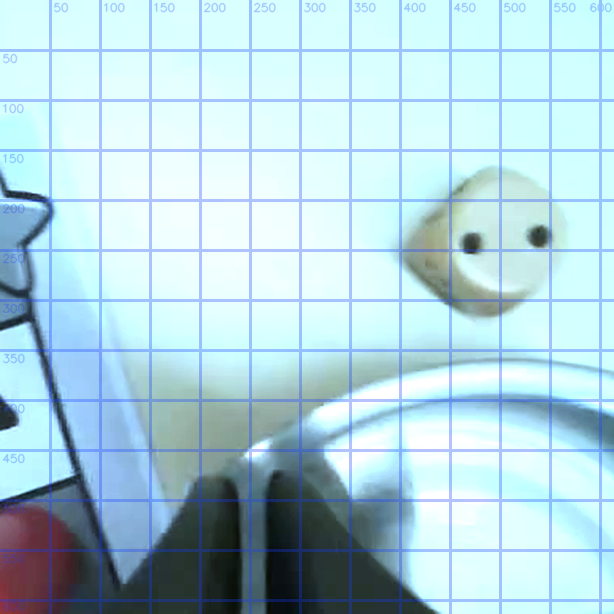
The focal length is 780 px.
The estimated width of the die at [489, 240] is 4 centimetres.
